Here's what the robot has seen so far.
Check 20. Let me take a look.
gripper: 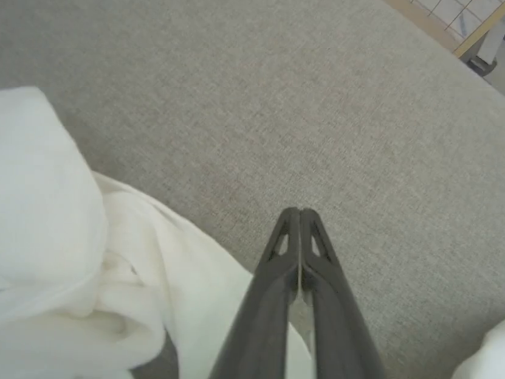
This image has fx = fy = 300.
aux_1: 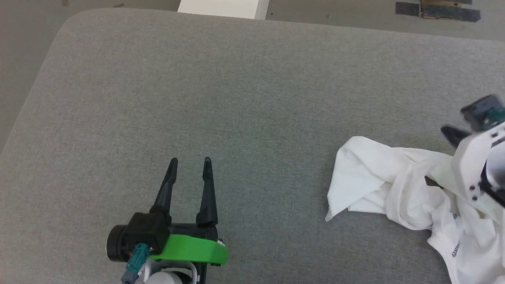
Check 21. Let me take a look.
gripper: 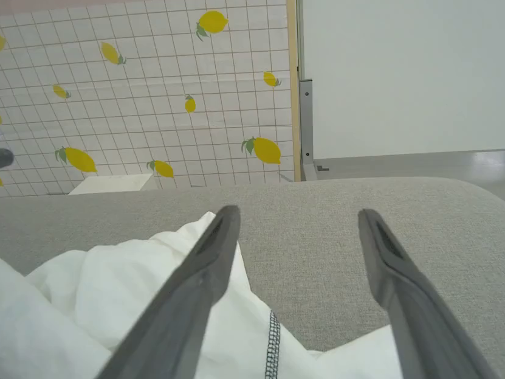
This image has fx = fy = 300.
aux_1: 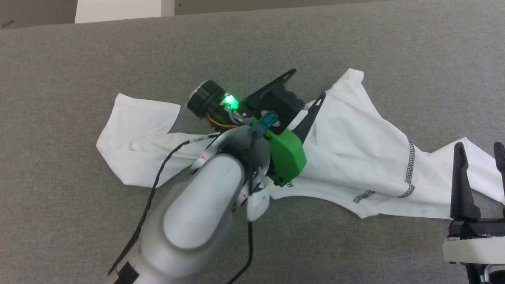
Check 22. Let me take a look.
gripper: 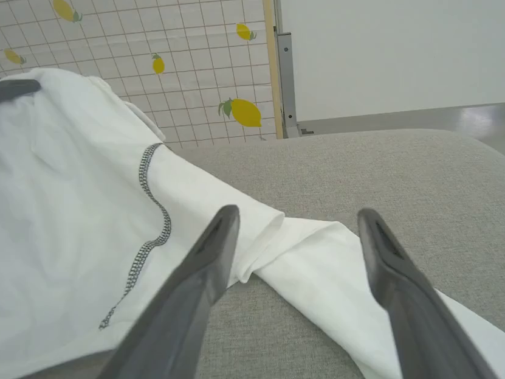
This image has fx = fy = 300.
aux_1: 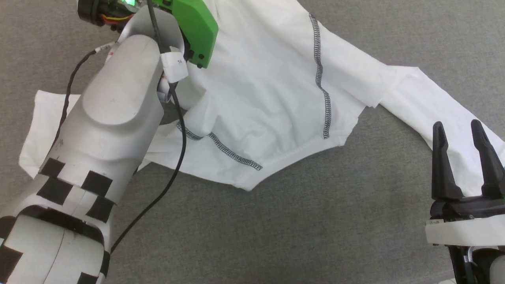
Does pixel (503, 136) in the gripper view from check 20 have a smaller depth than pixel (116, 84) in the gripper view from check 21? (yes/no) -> yes
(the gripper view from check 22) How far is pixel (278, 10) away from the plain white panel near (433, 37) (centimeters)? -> ~49.7 cm
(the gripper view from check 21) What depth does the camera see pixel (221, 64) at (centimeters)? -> ~80.5 cm
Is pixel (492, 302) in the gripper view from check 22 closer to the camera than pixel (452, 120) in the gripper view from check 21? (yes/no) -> yes
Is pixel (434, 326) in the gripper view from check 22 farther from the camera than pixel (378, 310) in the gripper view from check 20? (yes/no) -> no
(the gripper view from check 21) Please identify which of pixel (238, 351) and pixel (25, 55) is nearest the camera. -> pixel (238, 351)
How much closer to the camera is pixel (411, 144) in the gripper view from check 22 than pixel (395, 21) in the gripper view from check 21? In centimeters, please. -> 49.9 cm
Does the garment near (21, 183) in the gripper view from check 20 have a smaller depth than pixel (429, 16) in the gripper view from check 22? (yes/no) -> yes
